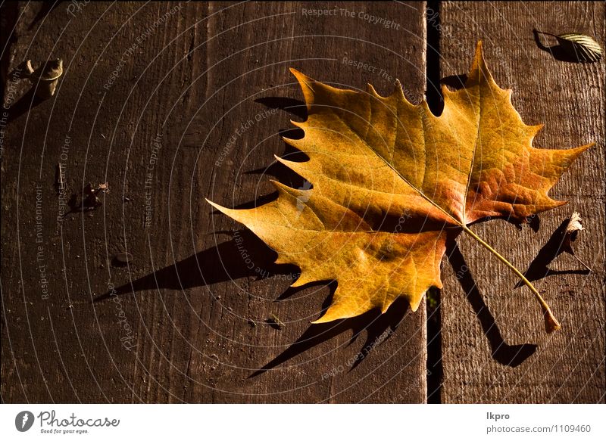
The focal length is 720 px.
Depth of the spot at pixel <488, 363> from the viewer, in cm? roughly 31.8cm
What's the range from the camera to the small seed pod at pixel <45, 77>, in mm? roughly 328mm
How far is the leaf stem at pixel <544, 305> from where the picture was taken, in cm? roughly 30.8cm
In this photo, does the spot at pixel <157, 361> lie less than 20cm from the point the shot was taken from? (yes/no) no
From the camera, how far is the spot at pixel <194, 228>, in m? roughly 0.323m
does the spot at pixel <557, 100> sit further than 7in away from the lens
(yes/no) yes
